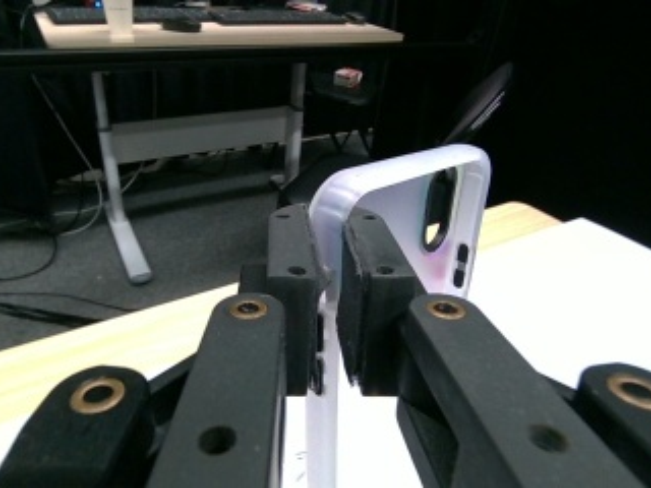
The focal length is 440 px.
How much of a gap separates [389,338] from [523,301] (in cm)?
44.4

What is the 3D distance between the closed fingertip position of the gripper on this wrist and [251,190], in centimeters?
193.5

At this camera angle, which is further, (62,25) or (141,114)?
(141,114)

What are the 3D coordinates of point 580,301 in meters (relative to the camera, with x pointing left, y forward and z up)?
(-0.273, 0.492, -0.063)

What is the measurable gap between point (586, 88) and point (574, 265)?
0.716 metres

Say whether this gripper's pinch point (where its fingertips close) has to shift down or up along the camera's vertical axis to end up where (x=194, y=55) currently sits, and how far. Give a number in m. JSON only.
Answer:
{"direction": "up", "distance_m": 0.406}

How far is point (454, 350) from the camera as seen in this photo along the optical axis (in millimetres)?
65

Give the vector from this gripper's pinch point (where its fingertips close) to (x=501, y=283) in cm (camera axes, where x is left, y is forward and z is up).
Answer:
(-19.2, 39.1, -4.2)

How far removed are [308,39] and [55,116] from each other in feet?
3.464

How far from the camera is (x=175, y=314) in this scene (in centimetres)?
42.6

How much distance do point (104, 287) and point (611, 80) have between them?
147.4 centimetres

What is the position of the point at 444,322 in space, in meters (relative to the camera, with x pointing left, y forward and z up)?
(-0.019, 0.072, -0.013)

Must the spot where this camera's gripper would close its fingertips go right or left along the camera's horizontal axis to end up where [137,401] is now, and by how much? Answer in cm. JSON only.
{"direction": "left", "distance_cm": 2.6}

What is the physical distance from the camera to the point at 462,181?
0.564 feet

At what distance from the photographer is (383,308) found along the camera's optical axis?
83 millimetres

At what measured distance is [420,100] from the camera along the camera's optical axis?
1459mm

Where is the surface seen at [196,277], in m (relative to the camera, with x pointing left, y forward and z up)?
(0.438, 1.469, -0.114)

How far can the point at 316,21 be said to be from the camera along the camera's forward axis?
4.504ft

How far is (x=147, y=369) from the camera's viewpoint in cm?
36.6

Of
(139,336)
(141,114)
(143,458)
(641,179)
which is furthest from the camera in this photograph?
(141,114)

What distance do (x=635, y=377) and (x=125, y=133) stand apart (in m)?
1.602

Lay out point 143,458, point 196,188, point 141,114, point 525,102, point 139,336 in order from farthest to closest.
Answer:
point 196,188
point 141,114
point 525,102
point 139,336
point 143,458

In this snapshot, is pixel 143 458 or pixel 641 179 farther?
pixel 641 179

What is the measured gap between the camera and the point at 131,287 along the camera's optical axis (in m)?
1.383

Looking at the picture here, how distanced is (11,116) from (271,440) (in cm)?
157.4

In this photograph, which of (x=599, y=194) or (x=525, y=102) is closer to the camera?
(x=599, y=194)

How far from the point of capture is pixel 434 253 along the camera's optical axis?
0.182 metres
